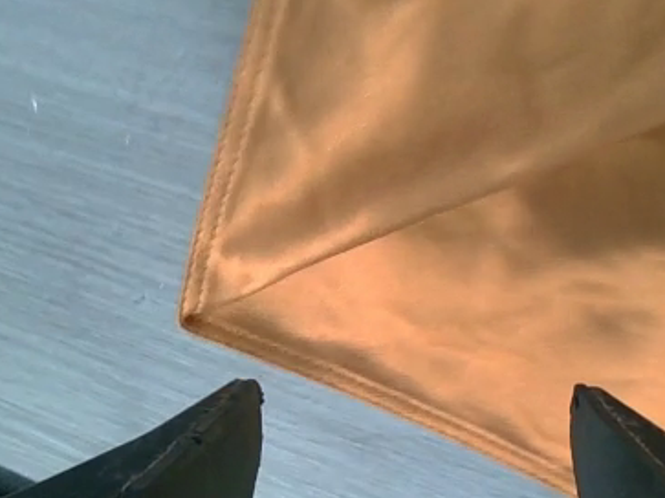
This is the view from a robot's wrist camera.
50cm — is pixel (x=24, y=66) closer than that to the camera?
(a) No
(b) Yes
b
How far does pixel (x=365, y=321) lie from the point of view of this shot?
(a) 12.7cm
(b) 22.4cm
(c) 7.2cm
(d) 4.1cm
b
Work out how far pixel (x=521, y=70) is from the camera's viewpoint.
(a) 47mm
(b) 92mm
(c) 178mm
c
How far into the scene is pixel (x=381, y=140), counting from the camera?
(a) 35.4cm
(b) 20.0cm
b
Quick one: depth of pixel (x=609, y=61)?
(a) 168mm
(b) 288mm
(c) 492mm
a
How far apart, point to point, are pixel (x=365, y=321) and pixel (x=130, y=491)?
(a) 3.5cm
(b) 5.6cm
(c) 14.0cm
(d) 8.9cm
c
